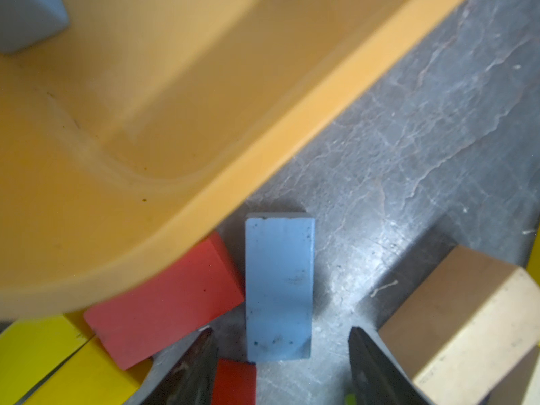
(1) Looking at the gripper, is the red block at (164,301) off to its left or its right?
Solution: From what I can see, left.
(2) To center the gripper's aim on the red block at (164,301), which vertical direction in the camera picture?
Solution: Up, in the camera frame.
